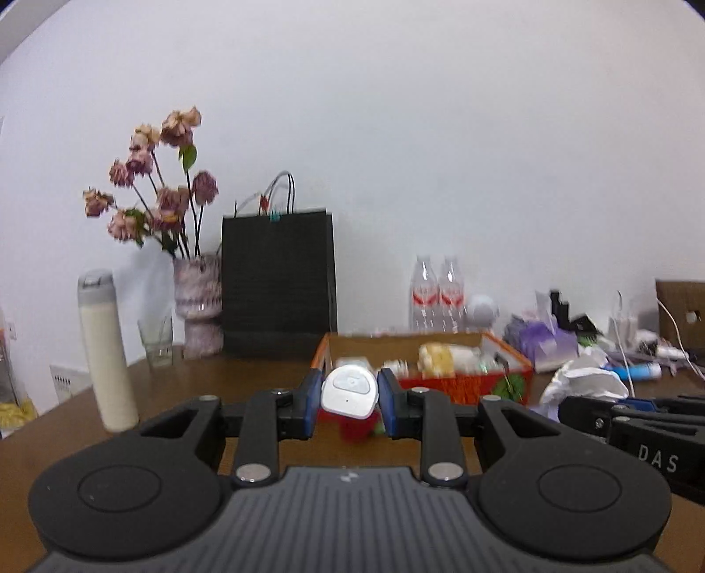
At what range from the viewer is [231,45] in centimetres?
72.3

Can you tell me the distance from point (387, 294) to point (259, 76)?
0.698 metres

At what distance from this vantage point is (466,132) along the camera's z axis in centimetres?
72.4

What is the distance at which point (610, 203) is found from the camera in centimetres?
71.0

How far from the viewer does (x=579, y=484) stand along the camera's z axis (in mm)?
45

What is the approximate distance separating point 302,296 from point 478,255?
1.432 feet

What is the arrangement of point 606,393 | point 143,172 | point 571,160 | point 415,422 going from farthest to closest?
point 571,160
point 143,172
point 606,393
point 415,422

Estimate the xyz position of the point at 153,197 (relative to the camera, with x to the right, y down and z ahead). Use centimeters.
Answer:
(-57.2, -28.4, 80.0)

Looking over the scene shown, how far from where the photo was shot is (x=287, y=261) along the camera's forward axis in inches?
27.12

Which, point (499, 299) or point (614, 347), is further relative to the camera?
point (499, 299)

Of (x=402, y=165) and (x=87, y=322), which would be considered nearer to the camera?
(x=87, y=322)

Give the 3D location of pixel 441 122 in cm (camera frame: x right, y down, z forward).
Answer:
(22.8, -43.7, 72.5)

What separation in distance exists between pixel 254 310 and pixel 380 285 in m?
0.306

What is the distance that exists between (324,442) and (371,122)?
71.5 cm

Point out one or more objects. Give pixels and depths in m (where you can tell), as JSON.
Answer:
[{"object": "cream flask", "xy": [106, 353], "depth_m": 0.352}, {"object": "glass", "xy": [157, 342]}, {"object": "black paper bag", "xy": [278, 282], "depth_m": 0.695}, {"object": "red cardboard box", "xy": [467, 386], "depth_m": 0.423}]

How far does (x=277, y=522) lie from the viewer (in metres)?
0.044

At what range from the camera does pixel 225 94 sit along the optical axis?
749 millimetres

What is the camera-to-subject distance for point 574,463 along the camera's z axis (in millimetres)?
52
